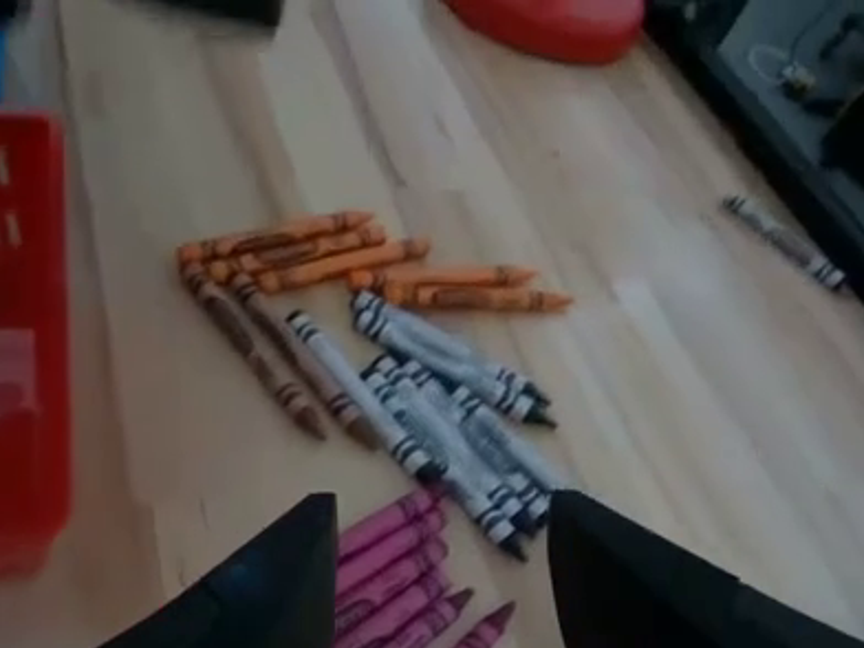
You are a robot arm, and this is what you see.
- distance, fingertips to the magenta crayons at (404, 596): 132 mm
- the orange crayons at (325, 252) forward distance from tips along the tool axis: 213 mm
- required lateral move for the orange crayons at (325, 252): left
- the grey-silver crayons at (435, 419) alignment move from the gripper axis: right 10 mm, down 46 mm
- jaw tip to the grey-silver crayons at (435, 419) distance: 161 mm
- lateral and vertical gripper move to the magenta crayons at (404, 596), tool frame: left 3 mm, down 86 mm
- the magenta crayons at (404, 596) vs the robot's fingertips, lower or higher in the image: lower
